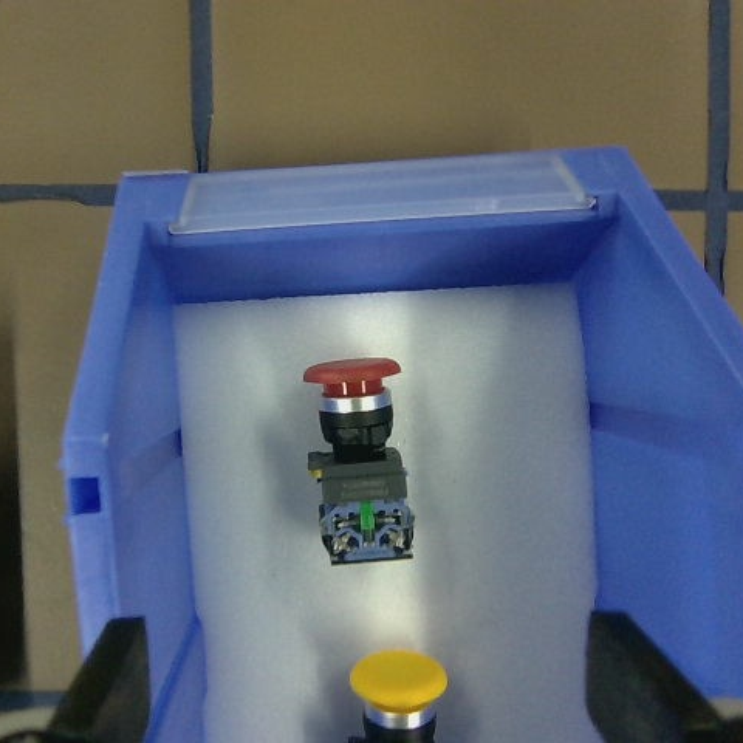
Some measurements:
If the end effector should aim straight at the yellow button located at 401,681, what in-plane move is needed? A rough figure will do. 3 centimetres to the right and 8 centimetres down.
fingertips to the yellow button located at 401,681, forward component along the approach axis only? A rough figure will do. 13 centimetres.
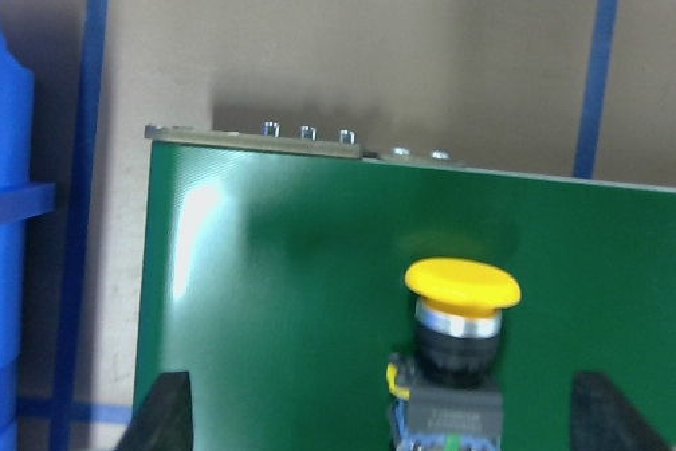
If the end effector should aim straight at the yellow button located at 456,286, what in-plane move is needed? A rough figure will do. 3 centimetres to the right and 0 centimetres up.
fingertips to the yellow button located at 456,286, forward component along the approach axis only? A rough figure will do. 7 centimetres.
